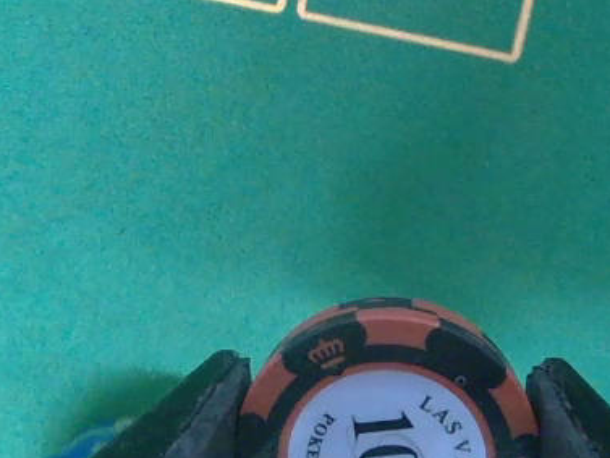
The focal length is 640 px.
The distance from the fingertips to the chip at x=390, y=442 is 1.8cm.
